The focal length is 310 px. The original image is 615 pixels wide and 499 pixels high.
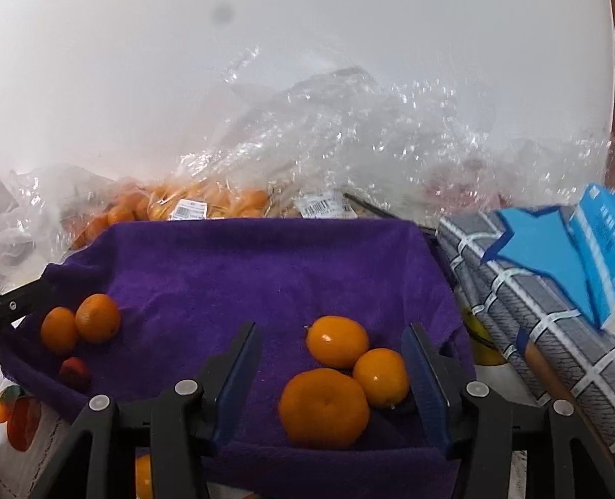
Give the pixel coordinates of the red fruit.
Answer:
[75,372]

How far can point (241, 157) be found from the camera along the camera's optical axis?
37.0cm

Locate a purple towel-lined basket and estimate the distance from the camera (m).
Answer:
(251, 261), 0.281 m

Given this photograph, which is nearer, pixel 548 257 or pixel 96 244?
pixel 548 257

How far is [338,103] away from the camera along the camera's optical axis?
13.41 inches

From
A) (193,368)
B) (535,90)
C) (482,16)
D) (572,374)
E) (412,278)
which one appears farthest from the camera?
(535,90)

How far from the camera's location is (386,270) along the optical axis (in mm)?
244

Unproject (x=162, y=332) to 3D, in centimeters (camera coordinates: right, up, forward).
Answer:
(-11.2, -6.3, 21.2)

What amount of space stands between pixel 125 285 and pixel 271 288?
0.493ft

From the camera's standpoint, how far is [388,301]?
0.725 feet

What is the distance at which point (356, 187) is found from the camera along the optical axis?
314mm

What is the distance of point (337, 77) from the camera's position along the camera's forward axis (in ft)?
1.104

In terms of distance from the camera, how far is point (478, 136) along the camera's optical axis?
30.9 cm

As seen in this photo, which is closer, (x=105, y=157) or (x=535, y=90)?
(x=535, y=90)

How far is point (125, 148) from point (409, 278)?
0.464 m

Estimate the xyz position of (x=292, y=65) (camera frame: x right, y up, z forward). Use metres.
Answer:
(-0.024, 0.233, 0.340)

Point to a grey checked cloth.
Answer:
[601,385]

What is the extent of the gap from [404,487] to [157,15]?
556 millimetres

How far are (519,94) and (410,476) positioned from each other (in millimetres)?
447

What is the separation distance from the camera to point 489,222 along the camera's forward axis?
0.221 metres
